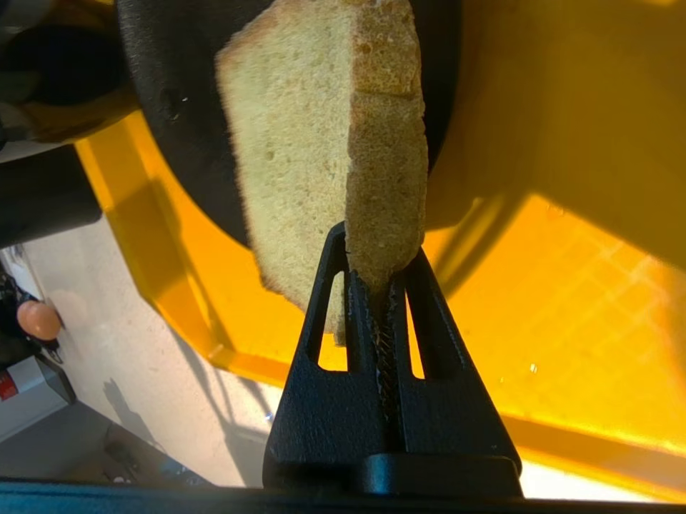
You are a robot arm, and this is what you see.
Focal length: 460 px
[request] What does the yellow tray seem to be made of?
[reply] It seems to be made of plastic.
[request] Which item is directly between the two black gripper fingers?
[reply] A slice of bread
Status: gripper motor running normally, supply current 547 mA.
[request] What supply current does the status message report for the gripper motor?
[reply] The reported supply current is 547 mA.
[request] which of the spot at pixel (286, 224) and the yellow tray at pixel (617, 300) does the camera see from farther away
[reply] spot at pixel (286, 224)
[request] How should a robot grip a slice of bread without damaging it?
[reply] Hold it with a light, even grip so that it doesn't get crushed or torn.
